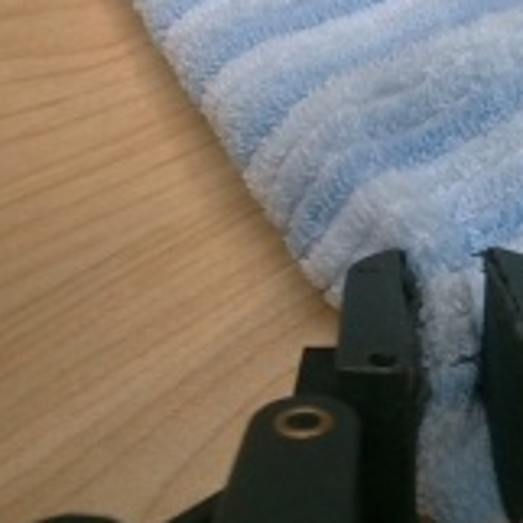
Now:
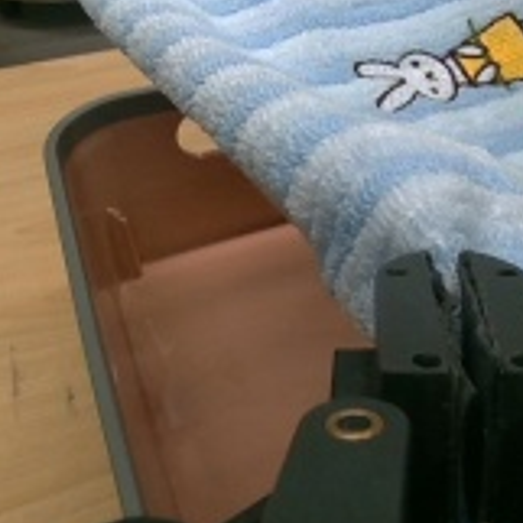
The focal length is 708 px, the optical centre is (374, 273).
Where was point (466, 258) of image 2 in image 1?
moved
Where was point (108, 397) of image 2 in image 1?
out of view
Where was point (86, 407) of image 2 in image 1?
out of view
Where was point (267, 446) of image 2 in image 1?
out of view
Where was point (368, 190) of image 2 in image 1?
moved
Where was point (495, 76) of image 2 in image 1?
out of view
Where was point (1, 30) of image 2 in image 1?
out of view
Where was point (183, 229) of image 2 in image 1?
out of view
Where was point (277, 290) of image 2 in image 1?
out of view
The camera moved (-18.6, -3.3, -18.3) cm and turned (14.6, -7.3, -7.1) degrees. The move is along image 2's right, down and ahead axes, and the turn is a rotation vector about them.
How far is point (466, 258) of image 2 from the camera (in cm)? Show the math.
In image 1: it moved, so can't triangulate
Depth by eye ≈ 12.0 cm
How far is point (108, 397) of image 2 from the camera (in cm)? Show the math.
In image 1: out of view, so can't triangulate
Depth by eye ≈ 19.1 cm
